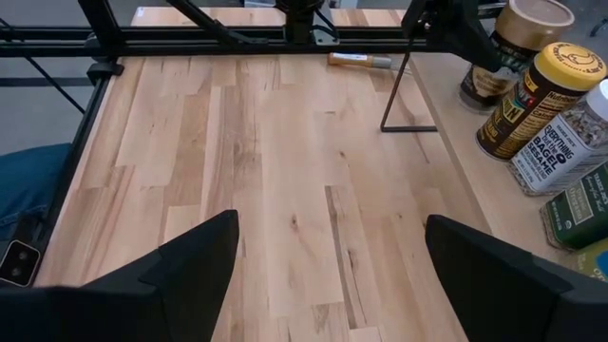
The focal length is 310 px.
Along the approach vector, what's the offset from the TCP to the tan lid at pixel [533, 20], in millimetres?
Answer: Something like 210 mm.
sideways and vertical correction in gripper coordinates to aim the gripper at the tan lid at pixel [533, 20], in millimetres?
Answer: Go 194 mm to the right and 88 mm up.
